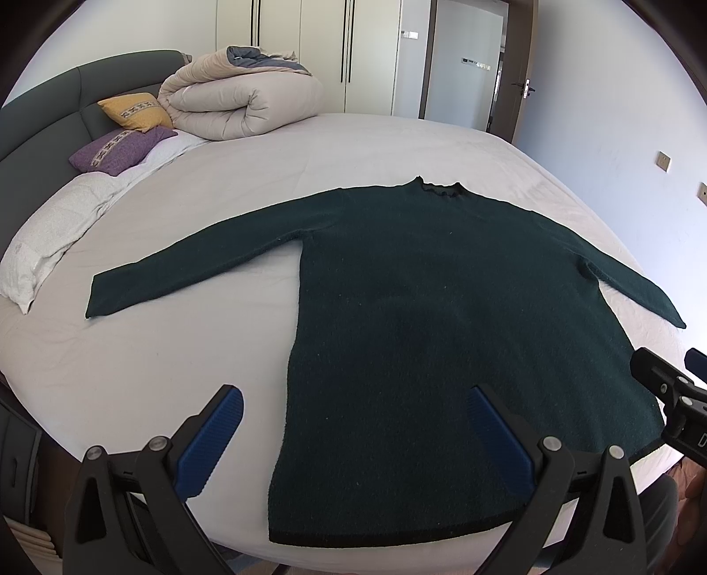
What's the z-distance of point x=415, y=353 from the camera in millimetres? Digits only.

237

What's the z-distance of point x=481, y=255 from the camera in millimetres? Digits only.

352

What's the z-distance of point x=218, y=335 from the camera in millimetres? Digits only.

247

